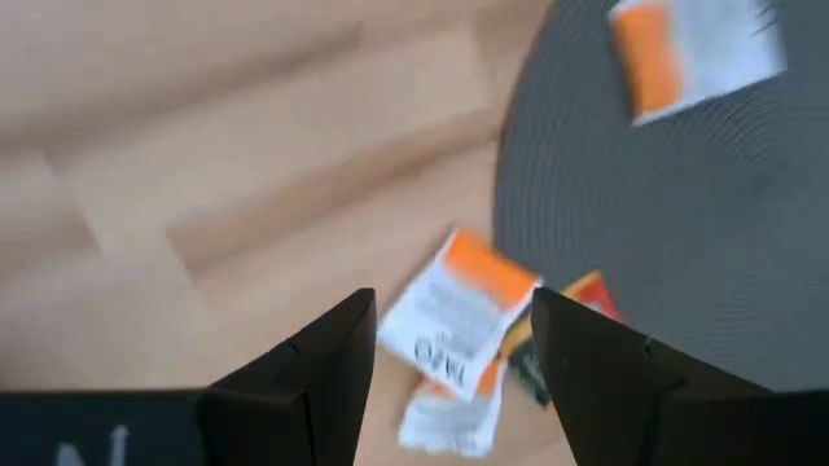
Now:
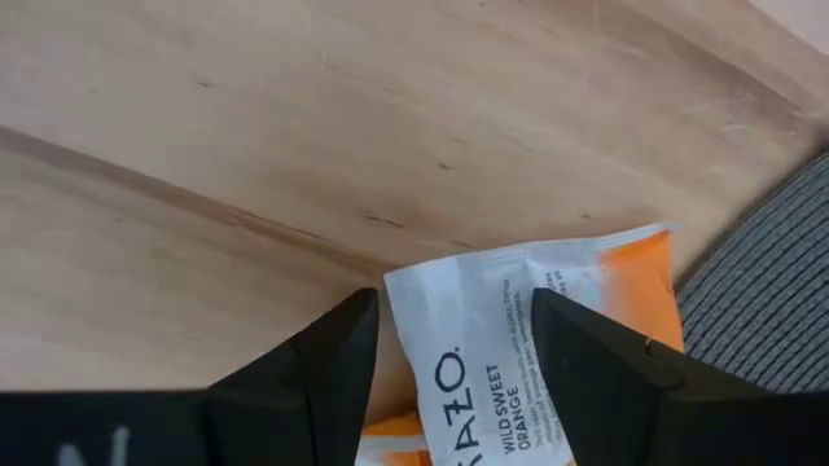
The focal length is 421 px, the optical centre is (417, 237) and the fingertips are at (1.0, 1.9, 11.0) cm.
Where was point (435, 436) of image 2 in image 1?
[437, 377]
